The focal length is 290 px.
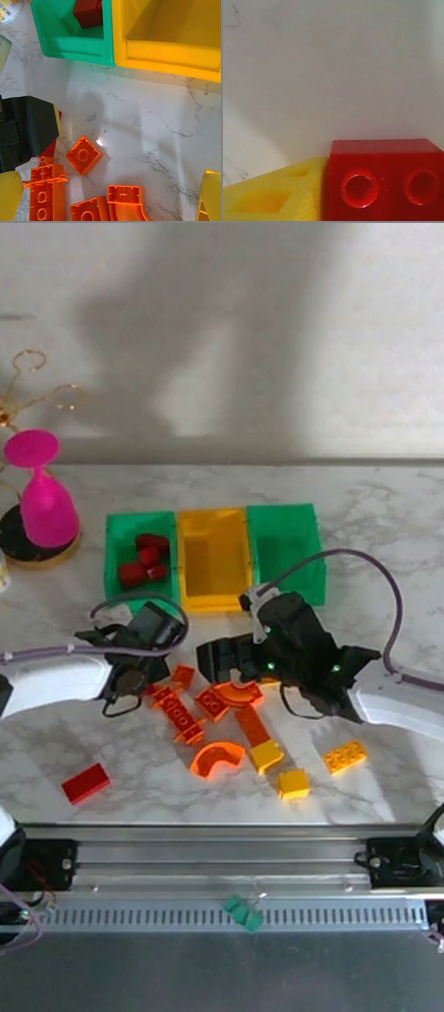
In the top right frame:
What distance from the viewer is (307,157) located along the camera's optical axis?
9.8cm

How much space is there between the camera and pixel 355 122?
9.7 cm

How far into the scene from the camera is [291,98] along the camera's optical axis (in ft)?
0.316

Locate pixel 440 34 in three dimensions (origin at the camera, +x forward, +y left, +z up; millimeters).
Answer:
(92, -36, 25)

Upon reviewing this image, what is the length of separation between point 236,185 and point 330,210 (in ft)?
0.081

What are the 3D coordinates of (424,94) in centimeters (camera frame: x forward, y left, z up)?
(9.5, -3.0, 0.5)

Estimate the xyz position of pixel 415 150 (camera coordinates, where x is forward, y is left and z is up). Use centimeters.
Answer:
(8.2, -2.3, -1.1)

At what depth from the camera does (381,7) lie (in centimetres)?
9.2

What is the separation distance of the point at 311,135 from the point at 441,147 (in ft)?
0.143

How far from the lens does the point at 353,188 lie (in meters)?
0.082

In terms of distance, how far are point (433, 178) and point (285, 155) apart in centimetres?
4.7

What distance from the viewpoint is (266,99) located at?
0.317ft

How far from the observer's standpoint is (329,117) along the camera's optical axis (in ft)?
0.317

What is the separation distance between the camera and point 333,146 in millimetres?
90

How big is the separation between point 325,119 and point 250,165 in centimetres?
2.7

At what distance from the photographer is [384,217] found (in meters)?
0.082

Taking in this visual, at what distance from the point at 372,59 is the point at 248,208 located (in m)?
0.054

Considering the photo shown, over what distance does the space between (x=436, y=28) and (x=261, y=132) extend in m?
0.066
